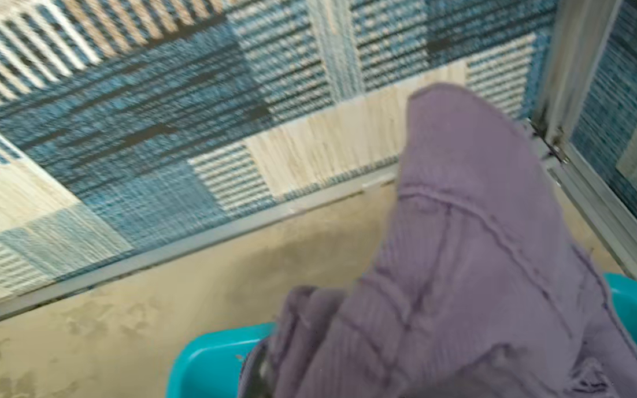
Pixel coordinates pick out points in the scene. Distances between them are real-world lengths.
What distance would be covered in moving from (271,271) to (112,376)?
213 mm

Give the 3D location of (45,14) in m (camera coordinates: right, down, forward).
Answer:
(-0.221, -0.138, 0.282)

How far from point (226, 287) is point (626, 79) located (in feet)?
1.500

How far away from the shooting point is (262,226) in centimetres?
50.4

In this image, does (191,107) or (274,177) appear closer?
(191,107)

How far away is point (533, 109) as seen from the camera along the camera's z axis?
498mm

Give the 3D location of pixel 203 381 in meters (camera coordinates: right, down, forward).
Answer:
(-0.097, 0.140, 0.331)

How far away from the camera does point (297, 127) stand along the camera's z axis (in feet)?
1.447

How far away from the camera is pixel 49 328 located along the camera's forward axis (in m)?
0.497

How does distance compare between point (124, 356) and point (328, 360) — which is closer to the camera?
point (328, 360)

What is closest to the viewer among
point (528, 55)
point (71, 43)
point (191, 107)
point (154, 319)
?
point (71, 43)

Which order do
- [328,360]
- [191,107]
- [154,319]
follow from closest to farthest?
[328,360], [191,107], [154,319]

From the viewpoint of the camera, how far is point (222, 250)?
0.495 meters

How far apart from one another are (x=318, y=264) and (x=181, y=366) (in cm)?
18.3

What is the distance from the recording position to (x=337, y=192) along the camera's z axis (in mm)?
507

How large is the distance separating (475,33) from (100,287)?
0.536 m

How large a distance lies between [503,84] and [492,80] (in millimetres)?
16

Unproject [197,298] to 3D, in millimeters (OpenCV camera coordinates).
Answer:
(-148, 110, 470)

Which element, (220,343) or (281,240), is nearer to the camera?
(220,343)

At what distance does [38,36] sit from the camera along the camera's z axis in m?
0.294

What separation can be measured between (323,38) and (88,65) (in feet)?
0.717

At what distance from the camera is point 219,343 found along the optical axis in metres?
0.330

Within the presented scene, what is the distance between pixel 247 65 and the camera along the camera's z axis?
14.41 inches
